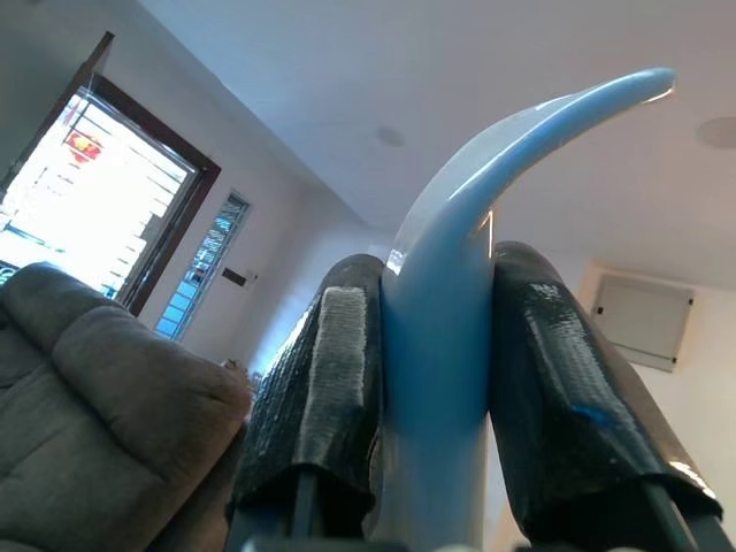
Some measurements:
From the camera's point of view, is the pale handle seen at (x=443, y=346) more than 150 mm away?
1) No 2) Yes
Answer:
1
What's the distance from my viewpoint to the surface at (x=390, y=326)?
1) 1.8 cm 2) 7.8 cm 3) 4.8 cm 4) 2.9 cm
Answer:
2
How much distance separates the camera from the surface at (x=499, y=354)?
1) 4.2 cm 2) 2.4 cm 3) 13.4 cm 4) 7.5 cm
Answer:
4
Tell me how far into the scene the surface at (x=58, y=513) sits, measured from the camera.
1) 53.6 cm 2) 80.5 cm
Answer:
2
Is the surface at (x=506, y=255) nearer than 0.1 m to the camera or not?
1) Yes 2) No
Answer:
1
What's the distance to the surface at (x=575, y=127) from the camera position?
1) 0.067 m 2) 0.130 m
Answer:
1
